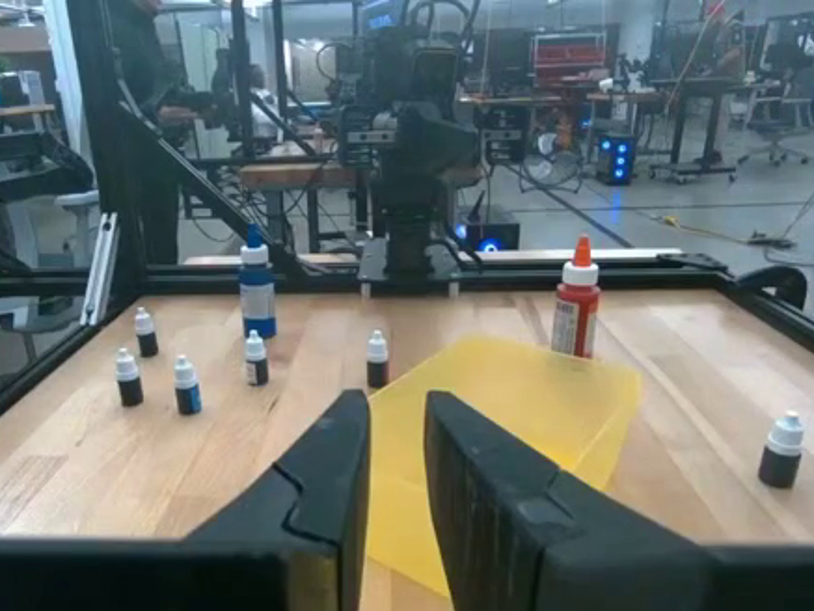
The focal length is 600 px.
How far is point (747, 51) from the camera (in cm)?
422.3
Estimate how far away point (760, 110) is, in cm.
433.2
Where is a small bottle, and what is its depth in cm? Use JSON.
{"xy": [781, 448], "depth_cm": 36.2}
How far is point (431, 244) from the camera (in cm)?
79.4
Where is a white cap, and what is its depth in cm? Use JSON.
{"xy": [377, 347], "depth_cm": 51.0}
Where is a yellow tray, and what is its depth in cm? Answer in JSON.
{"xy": [563, 399], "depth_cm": 40.3}
